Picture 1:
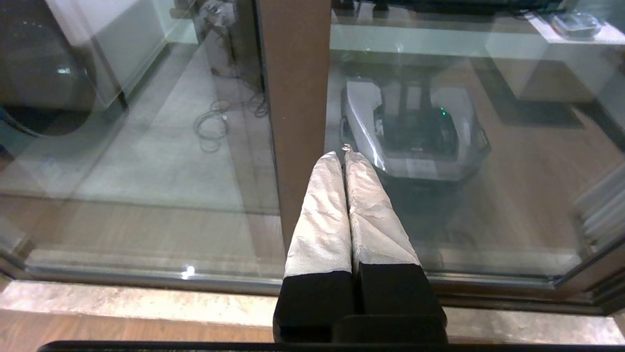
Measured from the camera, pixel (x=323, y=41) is 160 mm away.
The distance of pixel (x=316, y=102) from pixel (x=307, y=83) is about 14 mm.
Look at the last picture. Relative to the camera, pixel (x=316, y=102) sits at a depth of 192 mm.
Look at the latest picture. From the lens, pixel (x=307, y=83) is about 181 mm away.
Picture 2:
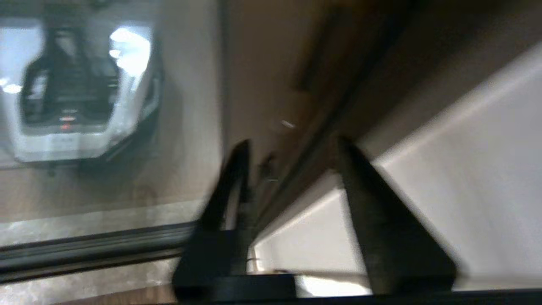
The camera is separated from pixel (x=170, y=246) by 990 mm.
